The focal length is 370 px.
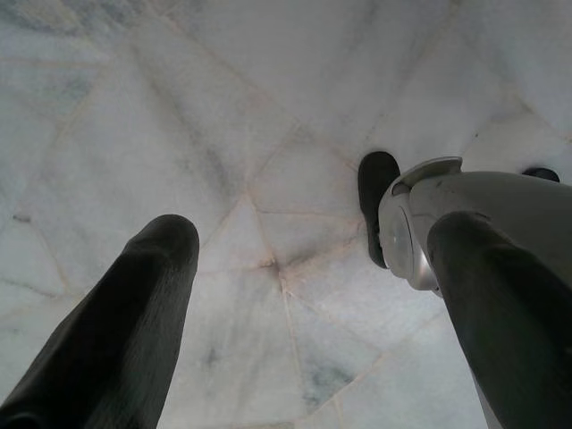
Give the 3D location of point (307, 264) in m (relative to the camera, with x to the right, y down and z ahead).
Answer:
(0.031, 0.088, 0.613)

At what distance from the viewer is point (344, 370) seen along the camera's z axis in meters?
0.64

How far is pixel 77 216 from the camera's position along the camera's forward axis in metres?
0.61

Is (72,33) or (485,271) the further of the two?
(72,33)

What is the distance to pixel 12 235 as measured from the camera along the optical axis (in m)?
0.63

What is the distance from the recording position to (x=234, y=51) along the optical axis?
1.820 feet

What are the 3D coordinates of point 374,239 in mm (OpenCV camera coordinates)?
(140, 46, 599)

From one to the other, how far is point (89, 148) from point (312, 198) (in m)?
0.37

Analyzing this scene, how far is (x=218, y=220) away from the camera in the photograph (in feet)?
2.00

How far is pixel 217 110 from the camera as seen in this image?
57.4cm

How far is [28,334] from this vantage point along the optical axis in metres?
0.66

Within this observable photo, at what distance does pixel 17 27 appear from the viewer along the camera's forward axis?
1.854 ft

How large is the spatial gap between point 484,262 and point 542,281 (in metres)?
0.01

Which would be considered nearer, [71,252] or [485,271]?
[485,271]

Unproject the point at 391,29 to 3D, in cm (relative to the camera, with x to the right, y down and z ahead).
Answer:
(15.4, -27.4, 54.9)

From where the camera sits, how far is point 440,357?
0.63 m

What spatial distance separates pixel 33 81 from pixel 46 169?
139 millimetres

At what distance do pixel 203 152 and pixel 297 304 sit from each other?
0.977 ft

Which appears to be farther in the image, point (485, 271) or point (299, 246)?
point (299, 246)

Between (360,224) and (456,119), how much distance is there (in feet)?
0.73

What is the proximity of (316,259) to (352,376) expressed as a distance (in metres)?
0.22
